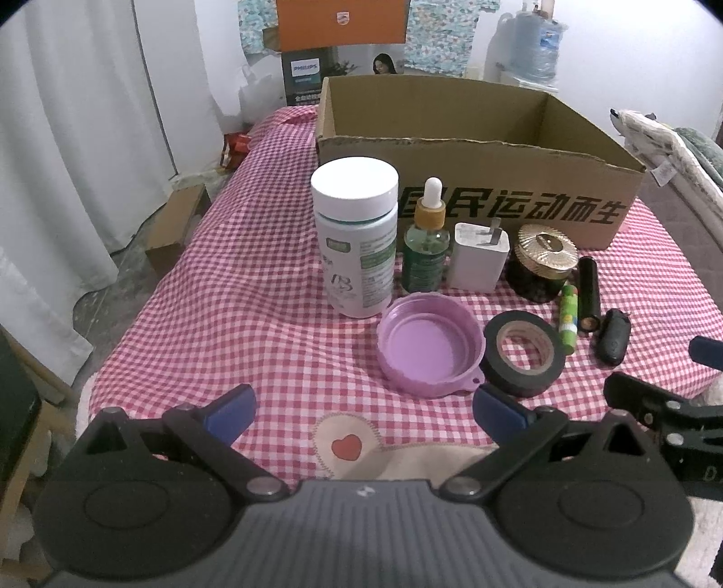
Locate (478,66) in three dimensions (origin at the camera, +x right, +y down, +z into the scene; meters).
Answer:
(0.639, -1.378, 1.493)

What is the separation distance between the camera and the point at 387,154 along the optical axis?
21.2 centimetres

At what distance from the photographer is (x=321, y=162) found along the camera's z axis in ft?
0.704

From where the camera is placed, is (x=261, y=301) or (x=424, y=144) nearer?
(x=424, y=144)

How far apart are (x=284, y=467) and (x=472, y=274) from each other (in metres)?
0.192

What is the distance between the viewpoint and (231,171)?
1.289m

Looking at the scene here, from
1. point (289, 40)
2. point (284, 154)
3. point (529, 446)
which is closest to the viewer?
point (529, 446)

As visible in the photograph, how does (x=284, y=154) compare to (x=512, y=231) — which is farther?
(x=284, y=154)

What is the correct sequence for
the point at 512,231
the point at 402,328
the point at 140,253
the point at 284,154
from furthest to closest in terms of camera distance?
the point at 140,253 → the point at 284,154 → the point at 512,231 → the point at 402,328

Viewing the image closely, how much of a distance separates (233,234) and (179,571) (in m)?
0.312

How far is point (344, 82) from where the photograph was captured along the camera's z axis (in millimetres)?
345

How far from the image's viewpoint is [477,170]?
0.226 metres

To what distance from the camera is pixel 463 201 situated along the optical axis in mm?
250

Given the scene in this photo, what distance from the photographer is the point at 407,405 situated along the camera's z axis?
0.200 metres

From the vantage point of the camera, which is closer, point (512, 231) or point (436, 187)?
point (436, 187)

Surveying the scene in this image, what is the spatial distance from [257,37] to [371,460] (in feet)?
6.395

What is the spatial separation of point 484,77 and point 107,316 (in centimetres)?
214.6

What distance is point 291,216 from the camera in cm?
32.4

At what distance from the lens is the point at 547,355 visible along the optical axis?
0.219 meters

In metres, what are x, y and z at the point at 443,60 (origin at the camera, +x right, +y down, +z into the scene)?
(0.429, -1.376, 1.475)

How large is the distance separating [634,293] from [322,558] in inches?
14.42

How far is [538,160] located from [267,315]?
9.28 inches

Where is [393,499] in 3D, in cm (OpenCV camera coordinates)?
(0.5, 3.7, 5.8)
